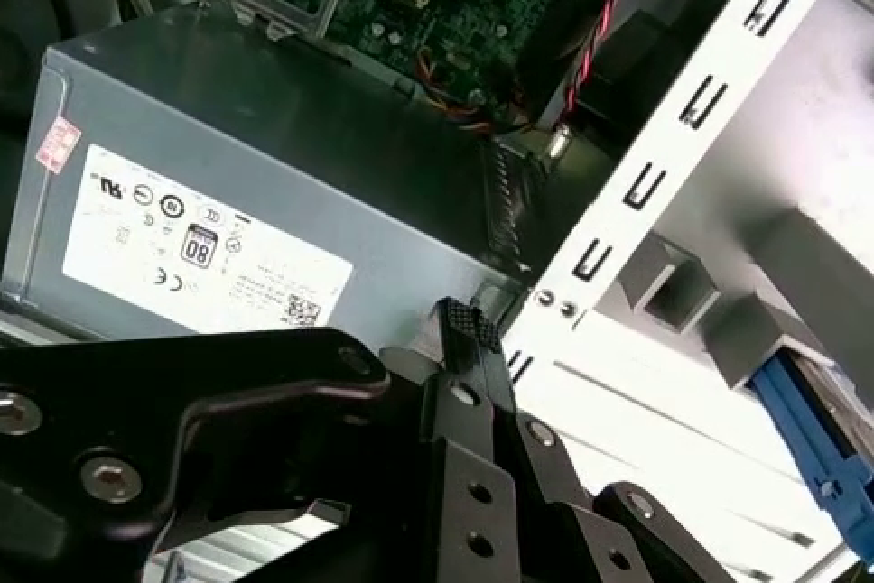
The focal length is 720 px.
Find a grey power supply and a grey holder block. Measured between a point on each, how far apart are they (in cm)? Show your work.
Grey power supply: pixel (224, 181), depth ≈ 19.4 cm
Grey holder block: pixel (665, 284), depth ≈ 35.4 cm
Offset in the image plane ≈ 17.6 cm
Depth offset = 35.4 - 19.4 = 16.0 cm
Distance = sqrt(offset in the image plane^2 + depth offset^2) = sqrt(17.6^2 + 16.0^2) = 23.8 cm
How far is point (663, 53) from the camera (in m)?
0.169
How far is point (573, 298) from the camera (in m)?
0.190
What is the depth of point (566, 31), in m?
0.234
